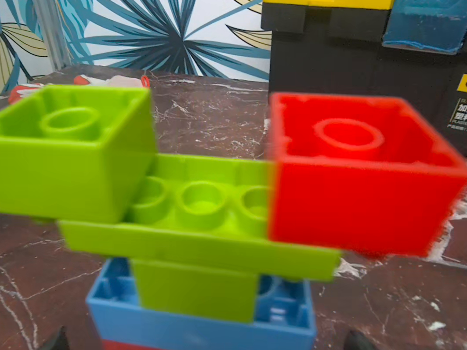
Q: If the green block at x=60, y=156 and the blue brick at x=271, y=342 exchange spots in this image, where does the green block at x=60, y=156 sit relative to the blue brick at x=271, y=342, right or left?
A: right
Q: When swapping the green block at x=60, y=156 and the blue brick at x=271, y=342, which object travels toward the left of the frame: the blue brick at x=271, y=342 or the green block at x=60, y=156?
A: the blue brick
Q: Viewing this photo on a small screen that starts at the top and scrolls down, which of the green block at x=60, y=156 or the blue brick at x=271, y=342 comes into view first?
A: the green block
